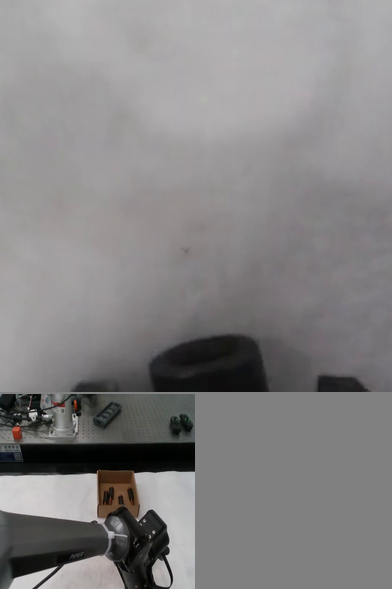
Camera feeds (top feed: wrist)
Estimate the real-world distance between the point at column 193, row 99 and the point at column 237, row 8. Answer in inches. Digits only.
0.7
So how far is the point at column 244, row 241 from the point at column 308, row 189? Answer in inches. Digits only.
0.6
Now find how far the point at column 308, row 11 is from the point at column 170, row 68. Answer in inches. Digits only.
1.0
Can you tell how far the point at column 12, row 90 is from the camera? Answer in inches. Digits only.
4.6
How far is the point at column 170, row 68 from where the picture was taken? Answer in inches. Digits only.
4.8
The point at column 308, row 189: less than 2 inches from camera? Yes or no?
no
